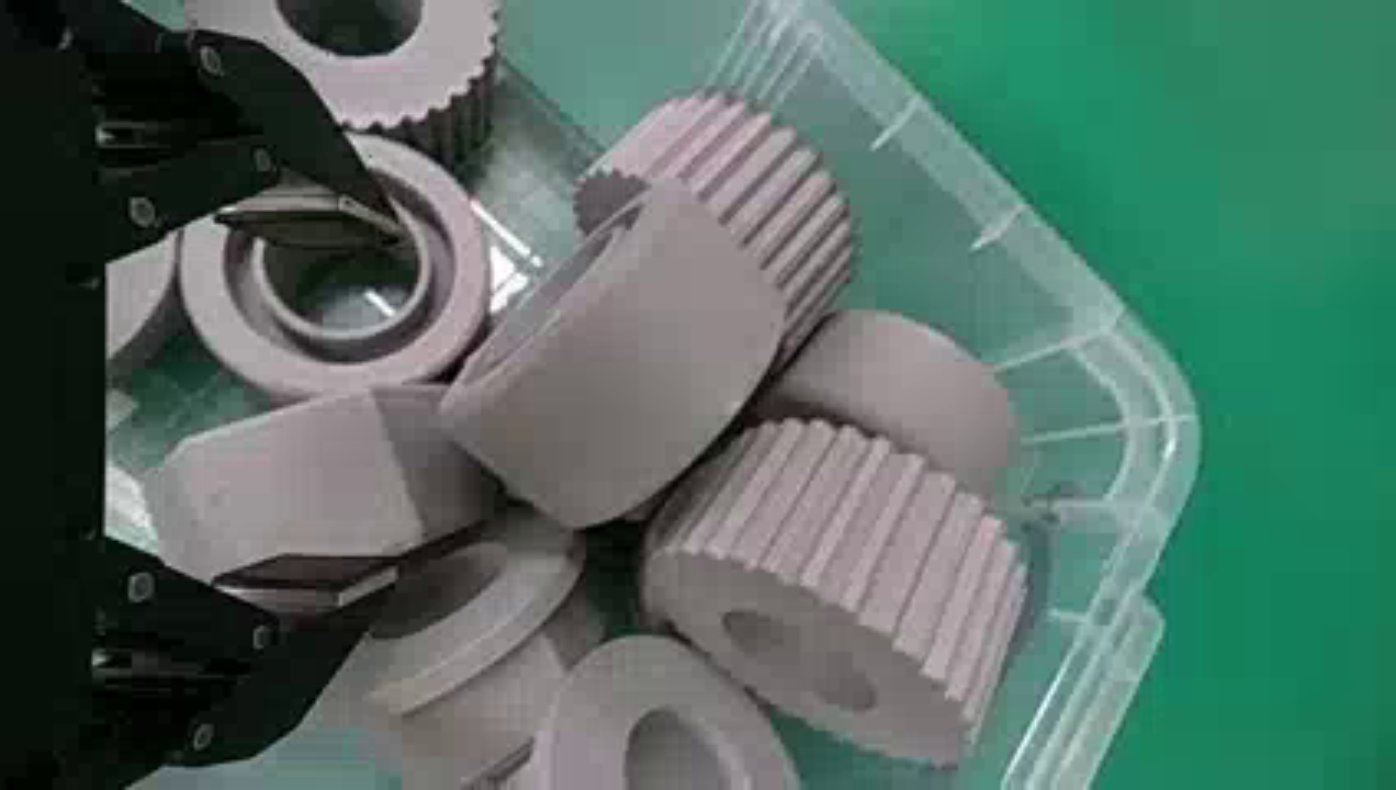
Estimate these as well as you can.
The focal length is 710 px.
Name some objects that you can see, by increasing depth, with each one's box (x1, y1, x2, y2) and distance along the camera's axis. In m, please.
gray flanged bushing: [642, 421, 1027, 767]; 0.173 m
gray flanged bushing: [441, 184, 784, 527]; 0.175 m
gray flanged bushing: [316, 507, 603, 790]; 0.197 m
gray flanged bushing: [145, 385, 500, 583]; 0.203 m
gray plastic ring: [362, 510, 586, 714]; 0.205 m
gray flanged bushing: [504, 635, 800, 790]; 0.221 m
gray flanged bushing: [181, 135, 491, 402]; 0.229 m
gray flanged bushing: [105, 234, 181, 382]; 0.230 m
gray ribbed gear: [576, 92, 856, 349]; 0.235 m
clear plastic bin: [109, 0, 1202, 790]; 0.246 m
gray flanged bushing: [754, 309, 1017, 497]; 0.250 m
gray flanged bushing: [184, 0, 497, 165]; 0.260 m

